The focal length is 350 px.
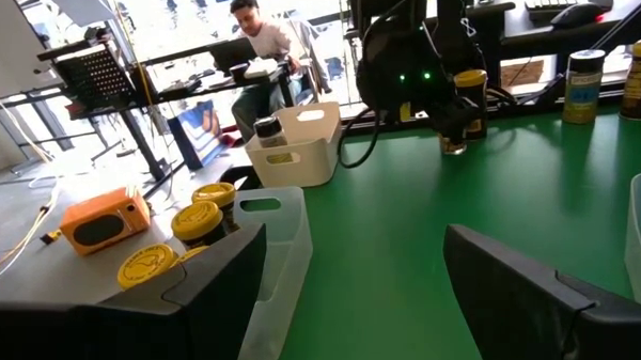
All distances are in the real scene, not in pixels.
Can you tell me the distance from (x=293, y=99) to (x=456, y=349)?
206.2cm

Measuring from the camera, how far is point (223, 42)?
225.1cm

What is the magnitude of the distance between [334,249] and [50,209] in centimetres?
347.7

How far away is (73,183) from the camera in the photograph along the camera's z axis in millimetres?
3397

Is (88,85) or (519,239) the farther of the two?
(88,85)

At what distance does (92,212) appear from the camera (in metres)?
2.159

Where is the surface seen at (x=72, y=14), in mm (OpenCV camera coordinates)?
(-2149, -1433, 2986)

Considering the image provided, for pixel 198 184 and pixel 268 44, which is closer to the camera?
pixel 268 44

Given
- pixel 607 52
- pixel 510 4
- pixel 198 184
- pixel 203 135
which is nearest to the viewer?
pixel 607 52

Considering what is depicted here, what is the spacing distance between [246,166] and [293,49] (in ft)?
5.955

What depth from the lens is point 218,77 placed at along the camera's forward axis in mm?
2129

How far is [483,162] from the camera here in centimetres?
51.3

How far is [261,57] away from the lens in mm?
2229

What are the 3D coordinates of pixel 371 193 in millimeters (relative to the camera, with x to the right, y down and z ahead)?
(75, 21, 514)

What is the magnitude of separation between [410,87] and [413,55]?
51 millimetres

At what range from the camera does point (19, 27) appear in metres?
3.214

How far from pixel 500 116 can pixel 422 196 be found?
27.3 centimetres

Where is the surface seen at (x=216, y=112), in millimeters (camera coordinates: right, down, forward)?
(-955, -618, 3180)

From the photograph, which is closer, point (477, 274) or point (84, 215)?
point (477, 274)

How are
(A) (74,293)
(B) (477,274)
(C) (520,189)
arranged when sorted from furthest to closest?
(A) (74,293)
(C) (520,189)
(B) (477,274)

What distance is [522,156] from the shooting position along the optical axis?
50.3cm

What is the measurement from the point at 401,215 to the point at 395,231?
33 millimetres

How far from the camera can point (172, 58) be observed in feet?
10.273
